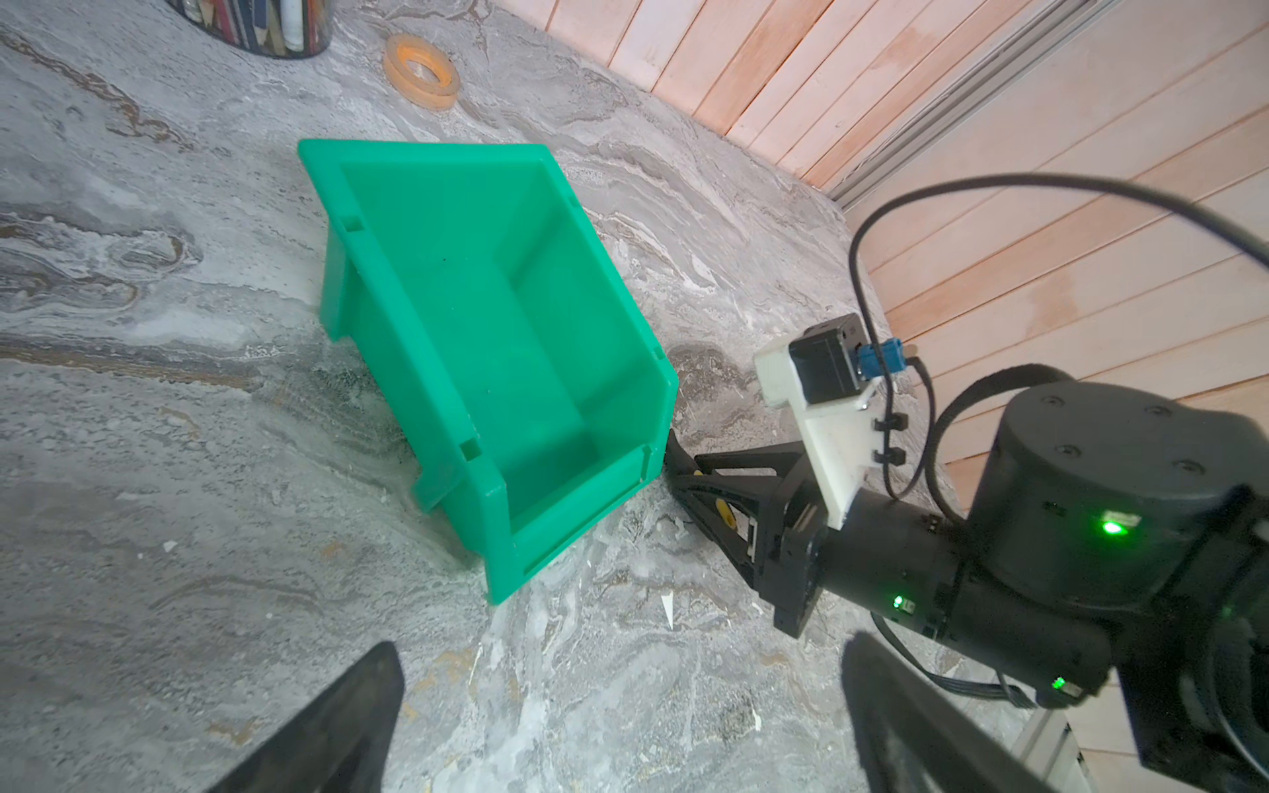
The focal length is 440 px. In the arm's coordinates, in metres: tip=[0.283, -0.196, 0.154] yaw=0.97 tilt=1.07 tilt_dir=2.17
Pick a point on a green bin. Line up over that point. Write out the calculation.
Green bin: pixel (478, 299)
Where the gripper would land: (442, 663)
Gap right in the image ≈ -0.015 m (as if seen from straight overhead; perspective puts the point's pixel right of the landing spot)
Gap up in the image ≈ 0.183 m
Image right, in the arm's axes = (cos(yaw), sin(yaw)) = (cos(0.97), sin(0.97)) = (0.565, 0.825)
Image up, in the arm's axes = (-sin(yaw), cos(yaw)) = (-0.825, 0.565)
Move = gap right × image right + gap up × image up = -0.015 × (0.565, 0.825) + 0.183 × (-0.825, 0.565) = (-0.159, 0.091) m
New position = tip + move = (0.283, -0.196) + (-0.159, 0.091) = (0.124, -0.105) m
Length of the move = √((-0.159)² + 0.091²) = 0.183 m
Already lined up (within 0.02 m)? 0.183 ≥ 0.02, so no
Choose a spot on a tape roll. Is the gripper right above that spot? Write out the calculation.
Tape roll: pixel (407, 51)
Where the gripper would land: (442, 663)
Gap right in the image ≈ -0.091 m
Gap up in the image ≈ 0.344 m
Image right, in the arm's axes = (cos(yaw), sin(yaw)) = (cos(0.97), sin(0.97)) = (0.565, 0.825)
Image up, in the arm's axes = (-sin(yaw), cos(yaw)) = (-0.825, 0.565)
Move = gap right × image right + gap up × image up = -0.091 × (0.565, 0.825) + 0.344 × (-0.825, 0.565) = (-0.335, 0.119) m
New position = tip + move = (0.283, -0.196) + (-0.335, 0.119) = (-0.052, -0.077) m
Length of the move = √((-0.335)² + 0.119²) = 0.356 m
Lined up (within 0.02 m)? 0.356 ≥ 0.02, so no
